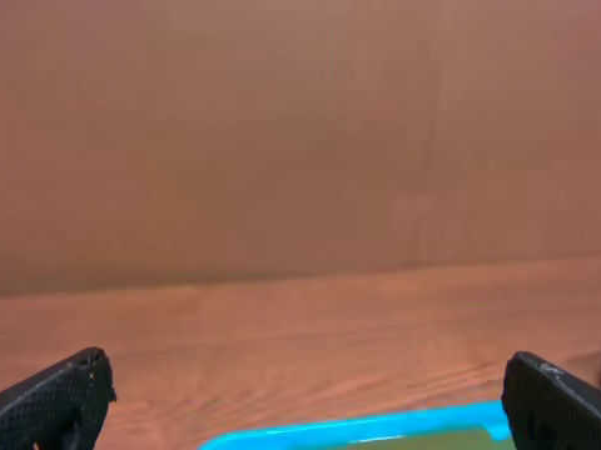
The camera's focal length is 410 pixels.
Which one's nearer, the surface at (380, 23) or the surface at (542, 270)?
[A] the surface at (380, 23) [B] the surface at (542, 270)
[A]
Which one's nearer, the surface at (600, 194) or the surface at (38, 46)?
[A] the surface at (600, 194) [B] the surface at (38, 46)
[B]
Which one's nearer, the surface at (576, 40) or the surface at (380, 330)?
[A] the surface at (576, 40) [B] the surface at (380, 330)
[B]
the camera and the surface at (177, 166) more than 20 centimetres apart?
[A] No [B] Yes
[B]
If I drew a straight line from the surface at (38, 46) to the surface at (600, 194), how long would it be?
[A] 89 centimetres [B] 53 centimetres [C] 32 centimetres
[A]
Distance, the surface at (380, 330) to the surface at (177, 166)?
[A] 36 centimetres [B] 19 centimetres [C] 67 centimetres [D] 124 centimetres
[A]
